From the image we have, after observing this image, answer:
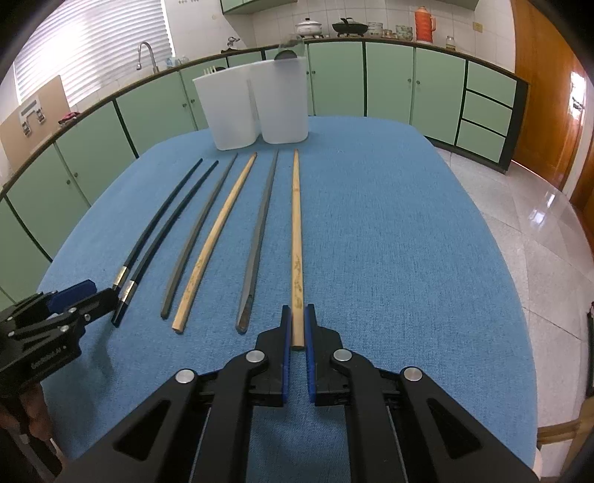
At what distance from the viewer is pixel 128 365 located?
0.364 feet

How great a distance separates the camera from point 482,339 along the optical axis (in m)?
0.098

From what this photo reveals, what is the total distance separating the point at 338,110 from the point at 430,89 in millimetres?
789

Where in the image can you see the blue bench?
[408, 242]

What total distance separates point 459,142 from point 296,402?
1825 mm

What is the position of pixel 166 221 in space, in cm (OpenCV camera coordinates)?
(-13.6, -3.2, 20.8)

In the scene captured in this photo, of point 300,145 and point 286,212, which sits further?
point 300,145

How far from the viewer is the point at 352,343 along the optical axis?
0.375ft

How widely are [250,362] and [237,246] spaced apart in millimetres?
113

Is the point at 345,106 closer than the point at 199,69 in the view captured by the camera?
No

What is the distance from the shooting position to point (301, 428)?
8.7 centimetres

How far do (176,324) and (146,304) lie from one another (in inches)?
1.67

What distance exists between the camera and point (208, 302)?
0.462 ft

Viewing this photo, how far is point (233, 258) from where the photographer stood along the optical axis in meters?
0.164

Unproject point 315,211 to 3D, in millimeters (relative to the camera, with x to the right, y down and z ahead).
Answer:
(15, -35, 189)

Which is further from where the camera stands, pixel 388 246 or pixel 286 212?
pixel 286 212

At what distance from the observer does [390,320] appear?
12.0 centimetres

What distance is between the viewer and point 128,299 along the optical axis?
14.5 cm
